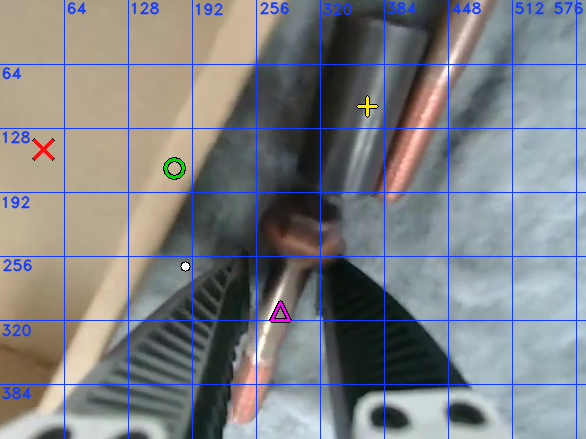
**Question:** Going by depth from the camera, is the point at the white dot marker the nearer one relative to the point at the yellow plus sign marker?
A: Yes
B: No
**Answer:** B

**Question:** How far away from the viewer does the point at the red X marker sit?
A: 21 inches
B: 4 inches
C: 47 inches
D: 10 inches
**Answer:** B

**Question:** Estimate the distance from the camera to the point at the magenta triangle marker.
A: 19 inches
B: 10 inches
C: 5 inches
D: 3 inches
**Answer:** C

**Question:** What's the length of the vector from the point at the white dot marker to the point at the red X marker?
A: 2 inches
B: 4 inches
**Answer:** A

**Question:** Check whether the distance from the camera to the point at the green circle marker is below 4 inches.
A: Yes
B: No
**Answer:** A

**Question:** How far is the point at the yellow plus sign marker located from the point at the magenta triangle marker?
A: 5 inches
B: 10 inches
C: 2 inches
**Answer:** C

